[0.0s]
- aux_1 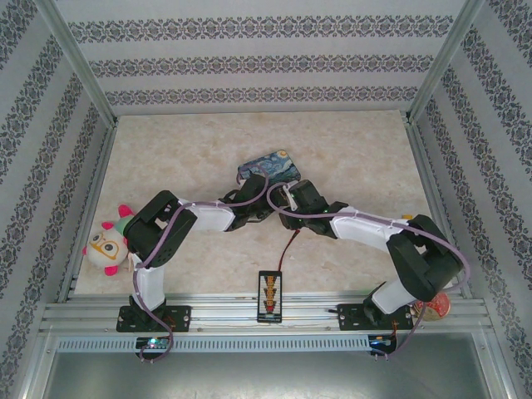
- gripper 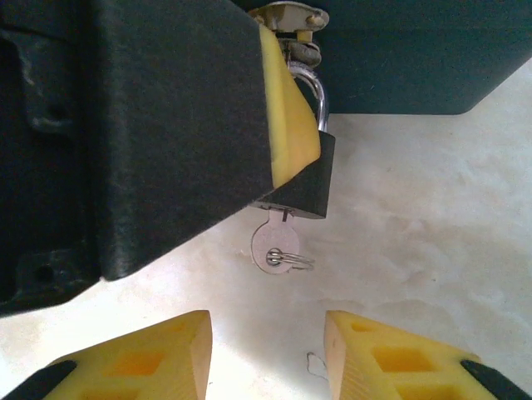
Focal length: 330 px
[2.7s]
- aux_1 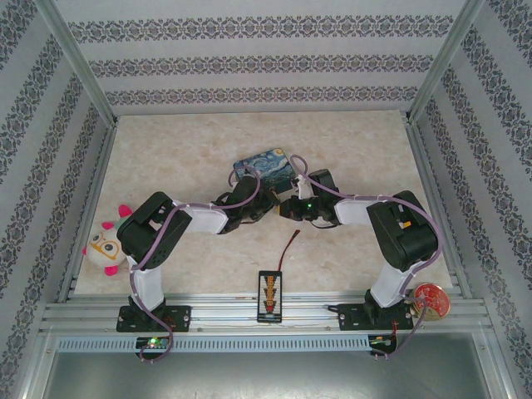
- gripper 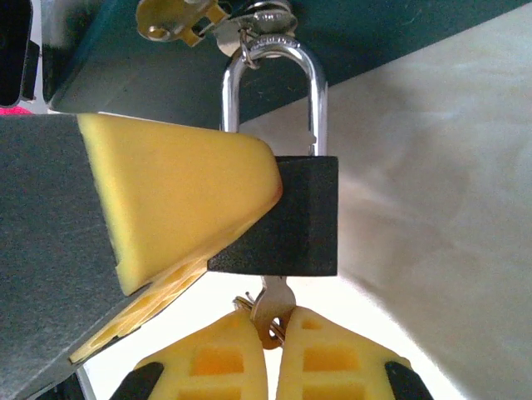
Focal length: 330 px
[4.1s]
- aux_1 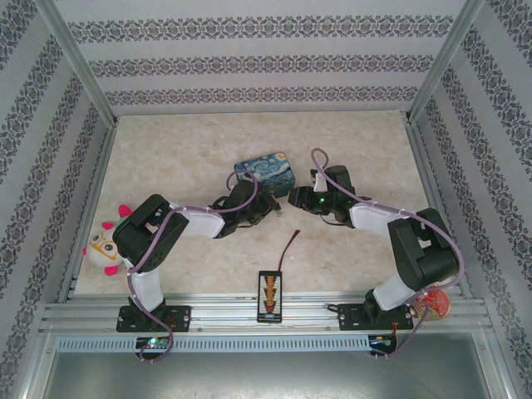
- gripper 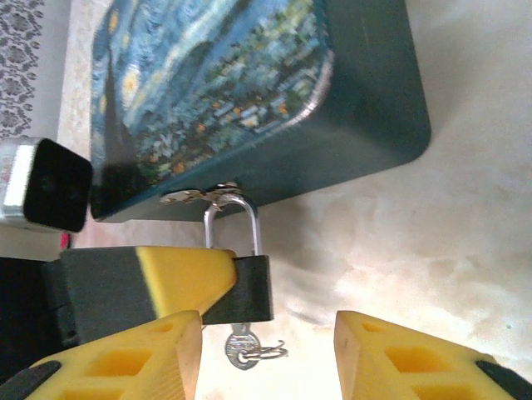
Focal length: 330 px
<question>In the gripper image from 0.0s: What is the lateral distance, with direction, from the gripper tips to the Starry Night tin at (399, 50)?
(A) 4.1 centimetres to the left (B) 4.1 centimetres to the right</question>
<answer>B</answer>
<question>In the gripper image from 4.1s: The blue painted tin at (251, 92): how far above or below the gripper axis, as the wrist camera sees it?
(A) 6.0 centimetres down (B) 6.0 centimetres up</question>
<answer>B</answer>
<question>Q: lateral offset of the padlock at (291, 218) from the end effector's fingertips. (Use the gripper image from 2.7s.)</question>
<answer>0.5 centimetres to the right</answer>
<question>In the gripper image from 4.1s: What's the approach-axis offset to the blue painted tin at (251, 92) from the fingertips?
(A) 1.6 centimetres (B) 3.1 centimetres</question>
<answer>B</answer>
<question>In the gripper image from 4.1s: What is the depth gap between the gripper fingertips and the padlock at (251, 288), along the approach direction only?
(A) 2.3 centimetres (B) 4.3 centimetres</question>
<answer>B</answer>
